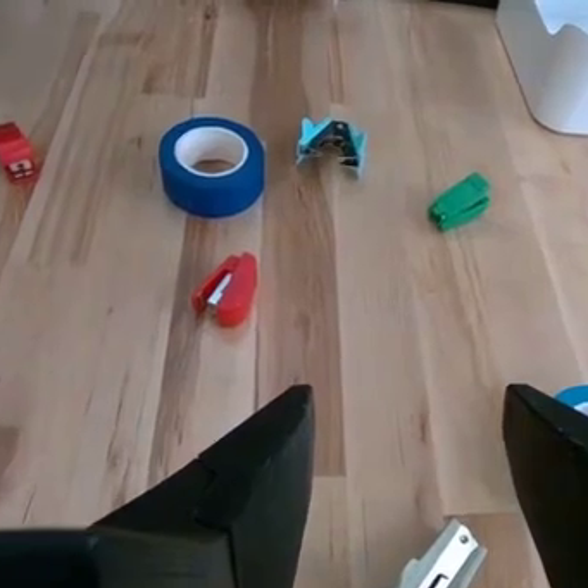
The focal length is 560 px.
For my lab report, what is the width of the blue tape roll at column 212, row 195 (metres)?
0.059 m
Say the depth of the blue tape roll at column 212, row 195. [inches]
Approximately 12.6 in.
